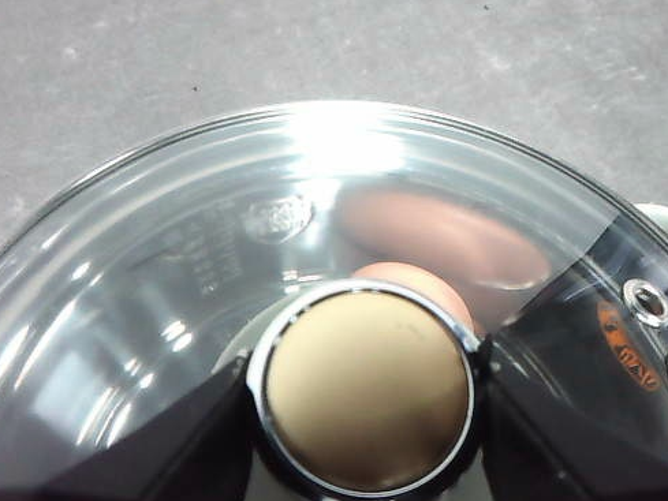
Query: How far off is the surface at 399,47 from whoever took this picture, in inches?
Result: 17.2
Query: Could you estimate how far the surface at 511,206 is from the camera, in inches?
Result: 8.5
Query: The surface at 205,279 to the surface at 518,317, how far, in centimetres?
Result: 11.1
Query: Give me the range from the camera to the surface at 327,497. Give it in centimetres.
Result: 10.4
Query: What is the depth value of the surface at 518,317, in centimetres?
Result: 21.5
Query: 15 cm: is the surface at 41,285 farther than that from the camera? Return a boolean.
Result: true
